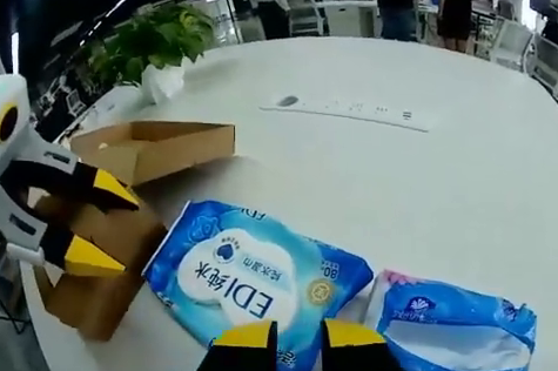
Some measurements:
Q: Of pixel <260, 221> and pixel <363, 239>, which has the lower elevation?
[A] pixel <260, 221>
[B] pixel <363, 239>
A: B
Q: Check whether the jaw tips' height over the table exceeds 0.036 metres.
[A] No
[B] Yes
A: B
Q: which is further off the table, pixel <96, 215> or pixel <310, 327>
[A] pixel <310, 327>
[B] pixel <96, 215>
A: B
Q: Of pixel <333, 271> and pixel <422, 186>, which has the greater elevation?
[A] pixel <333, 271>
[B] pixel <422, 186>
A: A
